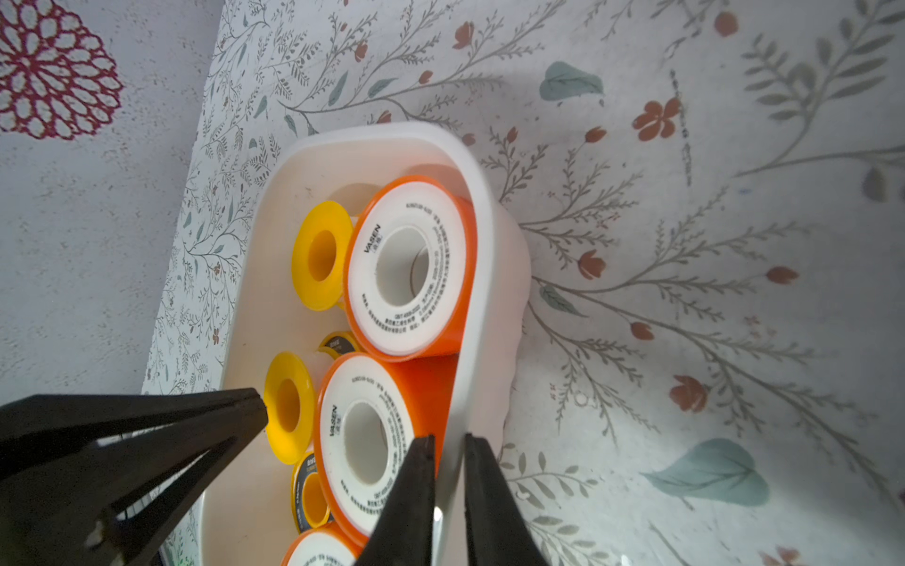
1. Q: how far are the fingertips from the yellow roll near 325,232?
Around 0.135 m
